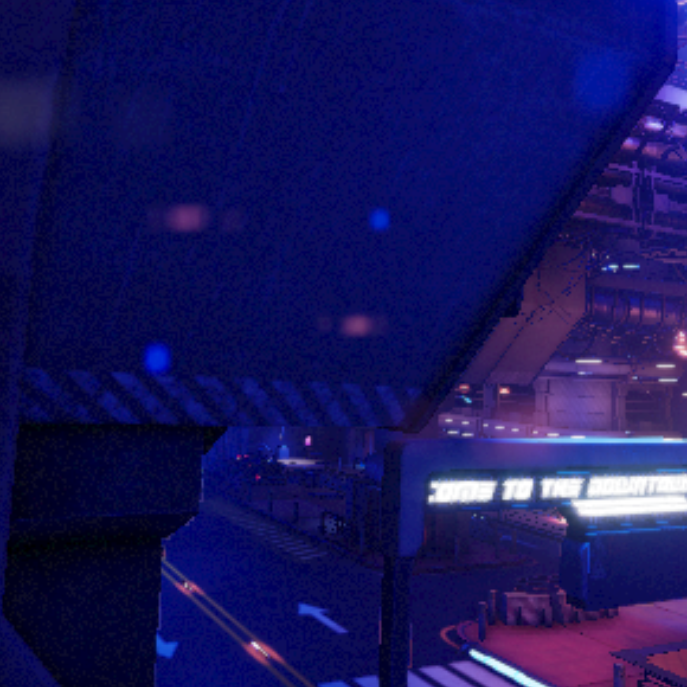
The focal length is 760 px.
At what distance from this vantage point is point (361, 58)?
217 inches

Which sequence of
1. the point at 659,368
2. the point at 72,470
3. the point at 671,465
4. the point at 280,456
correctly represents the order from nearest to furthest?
1. the point at 72,470
2. the point at 671,465
3. the point at 659,368
4. the point at 280,456

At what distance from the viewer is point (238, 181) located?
592cm

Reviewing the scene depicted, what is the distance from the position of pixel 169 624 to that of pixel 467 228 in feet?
65.9

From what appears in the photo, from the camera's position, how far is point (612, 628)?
1018 inches

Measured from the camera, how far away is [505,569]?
109 ft

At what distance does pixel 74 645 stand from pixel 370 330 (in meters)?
4.44

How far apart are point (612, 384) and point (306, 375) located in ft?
149

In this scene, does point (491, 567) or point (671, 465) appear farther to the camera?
point (491, 567)

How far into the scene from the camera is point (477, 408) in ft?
187

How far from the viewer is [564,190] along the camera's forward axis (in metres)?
7.29

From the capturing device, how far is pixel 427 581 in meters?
30.5

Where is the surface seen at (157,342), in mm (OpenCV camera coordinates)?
(-1737, -37, 6905)

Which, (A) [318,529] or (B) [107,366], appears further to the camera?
(A) [318,529]

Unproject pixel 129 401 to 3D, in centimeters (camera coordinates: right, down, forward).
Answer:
(-212, 54, 735)

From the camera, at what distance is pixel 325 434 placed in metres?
65.7

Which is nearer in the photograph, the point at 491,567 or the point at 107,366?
the point at 107,366

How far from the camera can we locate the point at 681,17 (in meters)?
34.3

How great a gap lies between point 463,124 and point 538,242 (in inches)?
71.7

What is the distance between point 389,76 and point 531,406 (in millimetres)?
48795

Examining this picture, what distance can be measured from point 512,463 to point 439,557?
88.6 feet

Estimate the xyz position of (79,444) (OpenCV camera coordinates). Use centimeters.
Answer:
(-266, 98, 749)

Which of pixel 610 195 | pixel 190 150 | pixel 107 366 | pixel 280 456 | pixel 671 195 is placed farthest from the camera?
pixel 280 456
